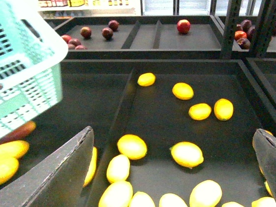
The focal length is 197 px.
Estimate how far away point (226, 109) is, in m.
0.69
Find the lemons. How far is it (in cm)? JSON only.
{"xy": [186, 154], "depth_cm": 54.0}
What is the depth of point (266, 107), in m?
0.67
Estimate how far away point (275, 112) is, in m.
0.65
